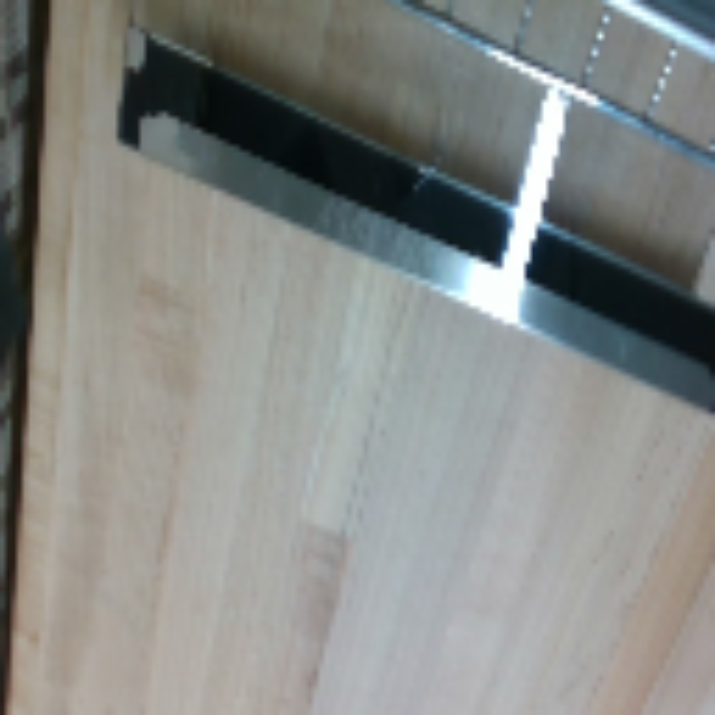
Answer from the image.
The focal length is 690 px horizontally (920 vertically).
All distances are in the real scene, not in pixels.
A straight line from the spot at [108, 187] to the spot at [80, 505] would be 141 mm long.
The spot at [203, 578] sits 391 mm from the camera.
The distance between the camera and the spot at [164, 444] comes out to 358 mm.
